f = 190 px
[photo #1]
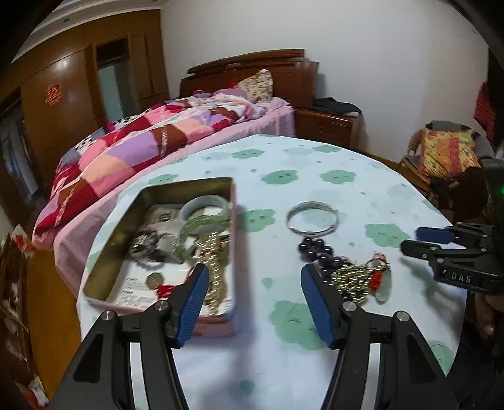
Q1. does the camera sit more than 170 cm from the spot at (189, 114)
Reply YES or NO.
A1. NO

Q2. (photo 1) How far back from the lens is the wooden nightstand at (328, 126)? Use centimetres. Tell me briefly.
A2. I'd say 137.9 cm.

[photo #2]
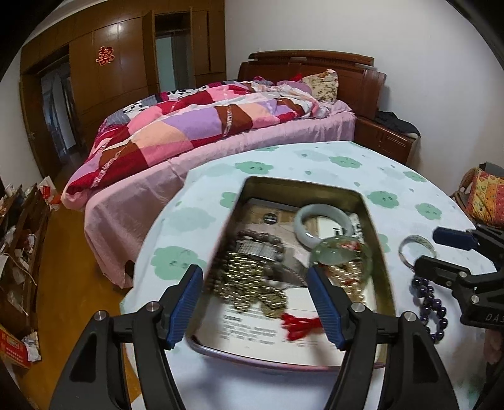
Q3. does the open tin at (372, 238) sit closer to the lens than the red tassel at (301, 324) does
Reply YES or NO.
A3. NO

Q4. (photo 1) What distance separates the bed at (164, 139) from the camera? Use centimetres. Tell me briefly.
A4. 85.5 cm, roughly.

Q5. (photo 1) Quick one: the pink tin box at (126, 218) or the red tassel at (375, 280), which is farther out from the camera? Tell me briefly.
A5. That would be the pink tin box.

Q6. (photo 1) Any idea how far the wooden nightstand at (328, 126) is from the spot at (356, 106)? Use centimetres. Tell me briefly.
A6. About 41.8 cm, straight-line.

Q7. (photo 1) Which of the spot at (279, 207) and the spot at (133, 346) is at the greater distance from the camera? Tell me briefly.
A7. The spot at (279, 207), I'd say.

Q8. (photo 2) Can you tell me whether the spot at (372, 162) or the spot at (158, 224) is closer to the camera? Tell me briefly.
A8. The spot at (158, 224) is in front.

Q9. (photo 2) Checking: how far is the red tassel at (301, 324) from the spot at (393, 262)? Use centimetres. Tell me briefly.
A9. It's about 14.5 cm.

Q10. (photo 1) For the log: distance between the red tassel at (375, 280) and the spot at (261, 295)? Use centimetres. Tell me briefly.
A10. ~11.5 cm

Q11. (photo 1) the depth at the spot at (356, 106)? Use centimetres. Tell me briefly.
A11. Estimated at 137.2 cm.

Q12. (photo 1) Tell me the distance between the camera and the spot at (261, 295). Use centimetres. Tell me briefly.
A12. About 17.7 cm.

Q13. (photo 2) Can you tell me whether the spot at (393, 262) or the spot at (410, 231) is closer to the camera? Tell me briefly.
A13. I'd say the spot at (393, 262).

